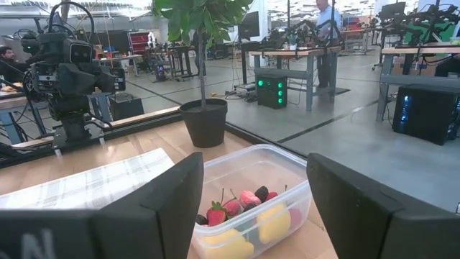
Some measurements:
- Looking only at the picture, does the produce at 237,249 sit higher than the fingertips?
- No
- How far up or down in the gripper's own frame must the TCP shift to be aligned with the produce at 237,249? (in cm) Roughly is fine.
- 16 cm down
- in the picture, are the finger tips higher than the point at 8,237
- Yes
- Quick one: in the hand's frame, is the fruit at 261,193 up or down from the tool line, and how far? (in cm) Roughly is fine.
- 17 cm down
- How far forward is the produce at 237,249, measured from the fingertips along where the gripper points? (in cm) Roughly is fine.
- Roughly 9 cm
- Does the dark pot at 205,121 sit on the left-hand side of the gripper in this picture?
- Yes
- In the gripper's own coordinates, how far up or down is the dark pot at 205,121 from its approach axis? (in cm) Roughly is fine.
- 12 cm down
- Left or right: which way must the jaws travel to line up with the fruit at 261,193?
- Right
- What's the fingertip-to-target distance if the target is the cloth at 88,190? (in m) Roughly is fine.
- Roughly 0.41 m
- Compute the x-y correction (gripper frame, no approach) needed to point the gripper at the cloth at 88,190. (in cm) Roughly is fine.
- 27 cm left / 19 cm down
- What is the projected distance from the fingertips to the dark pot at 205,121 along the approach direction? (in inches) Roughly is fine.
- Roughly 17 in
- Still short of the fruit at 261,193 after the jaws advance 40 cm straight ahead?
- No
